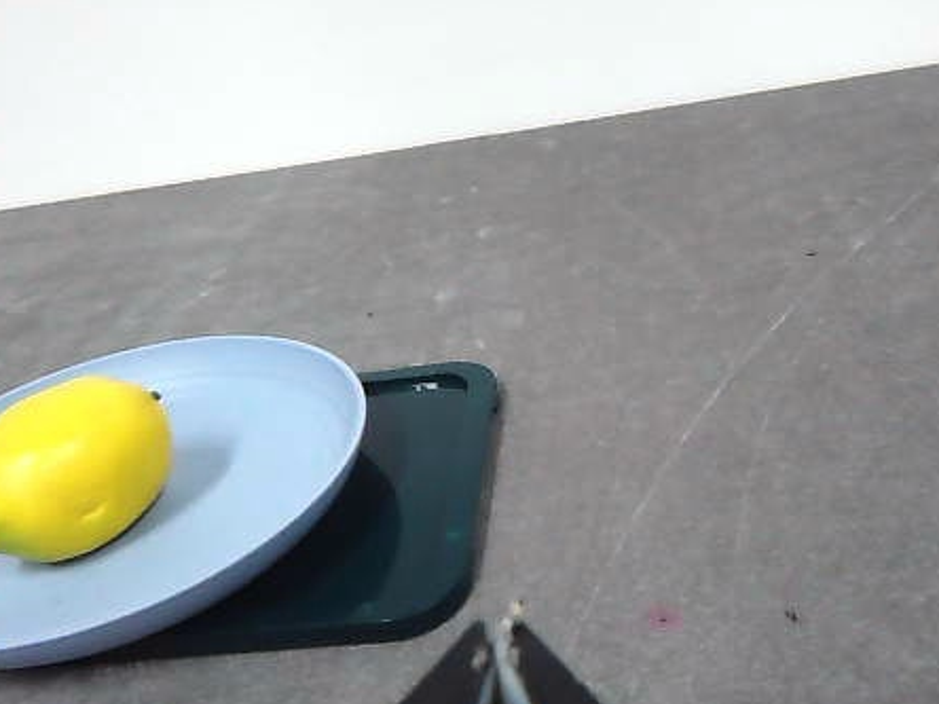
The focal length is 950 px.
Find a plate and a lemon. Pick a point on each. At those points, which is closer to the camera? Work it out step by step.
Plate: pixel (265, 411), depth ≈ 40.1 cm
Lemon: pixel (68, 466), depth ≈ 32.0 cm
Depths: 32.0 < 40.1
Answer: lemon
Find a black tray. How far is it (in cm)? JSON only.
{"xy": [383, 569], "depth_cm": 31.9}
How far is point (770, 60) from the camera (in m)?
0.675
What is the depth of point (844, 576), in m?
0.287
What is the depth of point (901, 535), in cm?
29.7
